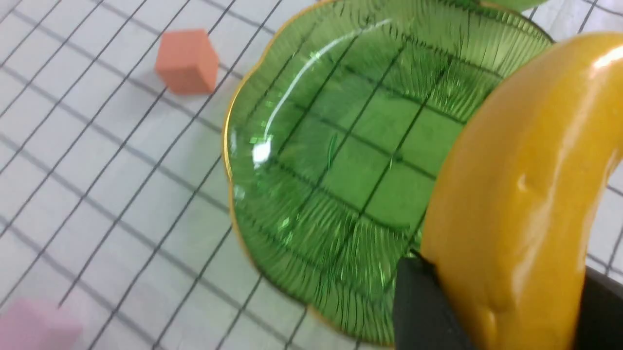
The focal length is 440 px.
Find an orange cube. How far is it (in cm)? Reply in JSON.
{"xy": [188, 61], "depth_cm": 33.6}
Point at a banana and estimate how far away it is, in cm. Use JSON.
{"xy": [525, 195], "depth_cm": 9.3}
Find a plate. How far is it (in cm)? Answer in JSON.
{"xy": [340, 160], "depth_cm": 32.8}
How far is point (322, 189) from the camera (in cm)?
32.1
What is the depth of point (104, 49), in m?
0.405
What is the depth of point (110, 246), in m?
0.335
